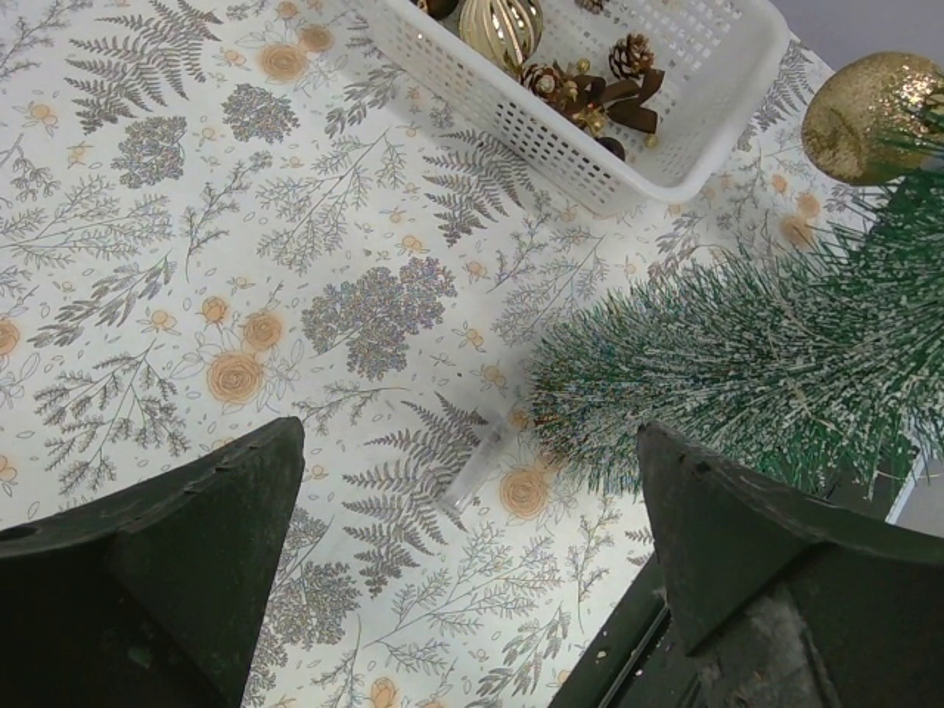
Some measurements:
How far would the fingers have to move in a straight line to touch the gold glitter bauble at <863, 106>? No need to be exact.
15 cm from the fingertips.
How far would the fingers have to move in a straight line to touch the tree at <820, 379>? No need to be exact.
13 cm from the fingertips.
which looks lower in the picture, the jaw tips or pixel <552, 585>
In the picture, pixel <552, 585> appears lower than the jaw tips.
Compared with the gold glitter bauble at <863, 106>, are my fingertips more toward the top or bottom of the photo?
The fingertips are closer to the bottom edge than the gold glitter bauble at <863, 106>.
